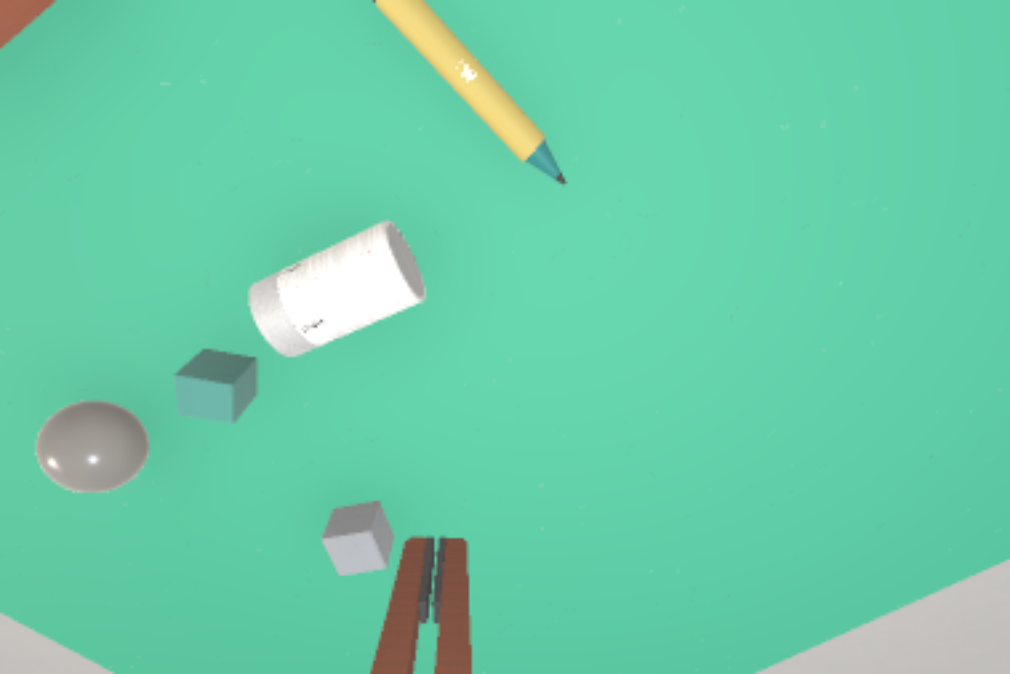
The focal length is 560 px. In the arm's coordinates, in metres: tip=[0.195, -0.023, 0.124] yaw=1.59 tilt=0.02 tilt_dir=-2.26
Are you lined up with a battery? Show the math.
Battery: at (337, 291)
Going straight down, the gripper lands at: (466, 312)
Error right in the picture: about -0.047 m
Error up in the picture: about 0.019 m
Picture right, in the arm's axes = (cos(yaw), sin(yaw)) = (cos(1.59), sin(1.59)) = (-0.019, 1.000)
Picture up, in the arm's axes = (-sin(yaw), cos(yaw)) = (-1.000, -0.019)
Move = error right * picture right + error up * picture up = -0.047 * (-0.019, 1.000) + 0.019 * (-1.000, -0.019) = (-0.018, -0.047) m
Target = tip + move = (0.195, -0.023) + (-0.018, -0.047) = (0.177, -0.070) m
Length of the move = sqrt((-0.018)^2 + (-0.047)^2) = 0.050 m
Lined up (within 0.02 m)? 0.050 >= 0.02, so no
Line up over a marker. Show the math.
Marker: at (454, 59)
Going straight down, the gripper lands at: (466, 312)
Error right in the picture: about -0.002 m
Error up in the picture: about 0.092 m
Picture right, in the arm's axes = (cos(yaw), sin(yaw)) = (cos(1.59), sin(1.59)) = (-0.019, 1.000)
Picture up, in the arm's axes = (-sin(yaw), cos(yaw)) = (-1.000, -0.019)
Move = error right * picture right + error up * picture up = -0.002 * (-0.019, 1.000) + 0.092 * (-1.000, -0.019) = (-0.092, -0.004) m
Target = tip + move = (0.195, -0.023) + (-0.092, -0.004) = (0.103, -0.027) m
Length of the move = sqrt((-0.092)^2 + (-0.004)^2) = 0.092 m
Lined up already (within 0.02 m)? 0.092 >= 0.02, so no
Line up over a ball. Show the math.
Ball: at (91, 446)
Going straight down, the gripper lands at: (466, 312)
Error right in the picture: about -0.161 m
Error up in the picture: about -0.048 m
Picture right, in the arm's axes = (cos(yaw), sin(yaw)) = (cos(1.59), sin(1.59)) = (-0.019, 1.000)
Picture up, in the arm's axes = (-sin(yaw), cos(yaw)) = (-1.000, -0.019)
Move = error right * picture right + error up * picture up = -0.161 * (-0.019, 1.000) + (-0.048) * (-1.000, -0.019) = (0.051, -0.160) m
Target = tip + move = (0.195, -0.023) + (0.051, -0.160) = (0.246, -0.183) m
Length of the move = sqrt(0.051^2 + (-0.160)^2) = 0.168 m
Lined up already (within 0.02 m)? 0.168 >= 0.02, so no
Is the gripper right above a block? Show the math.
Block: at (217, 384)
Going straight down, the gripper lands at: (466, 312)
Error right in the picture: about -0.103 m
Error up in the picture: about -0.022 m
Picture right, in the arm's axes = (cos(yaw), sin(yaw)) = (cos(1.59), sin(1.59)) = (-0.019, 1.000)
Picture up, in the arm's axes = (-sin(yaw), cos(yaw)) = (-1.000, -0.019)
Move = error right * picture right + error up * picture up = -0.103 * (-0.019, 1.000) + (-0.022) * (-1.000, -0.019) = (0.024, -0.103) m
Target = tip + move = (0.195, -0.023) + (0.024, -0.103) = (0.219, -0.126) m
Length of the move = sqrt(0.024^2 + (-0.103)^2) = 0.106 m
Lined up (within 0.02 m)? 0.106 >= 0.02, so no
